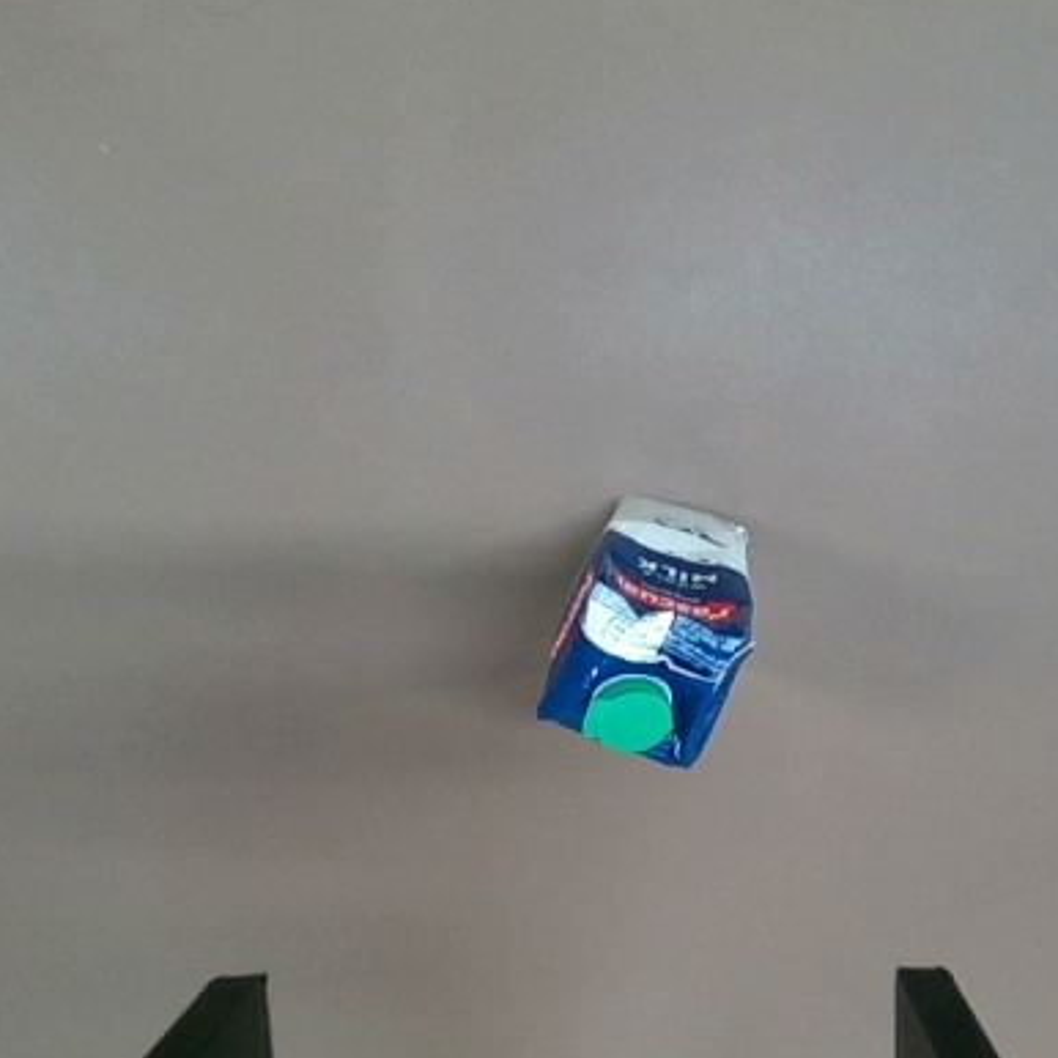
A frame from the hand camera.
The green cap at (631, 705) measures 3.3cm across.
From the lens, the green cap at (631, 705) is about 41.2cm away.
